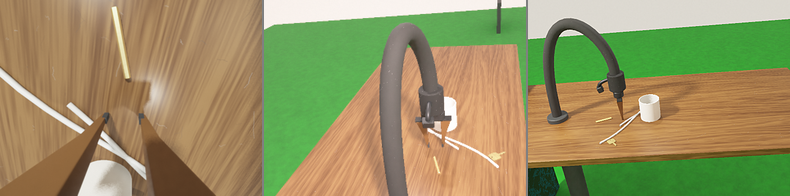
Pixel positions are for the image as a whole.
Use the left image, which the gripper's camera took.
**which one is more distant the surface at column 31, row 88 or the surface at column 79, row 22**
The surface at column 31, row 88.

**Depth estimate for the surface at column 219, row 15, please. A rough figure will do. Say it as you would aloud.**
One hundred eleven millimetres.

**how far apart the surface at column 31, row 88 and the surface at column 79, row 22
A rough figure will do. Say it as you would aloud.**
Ninety-seven millimetres.

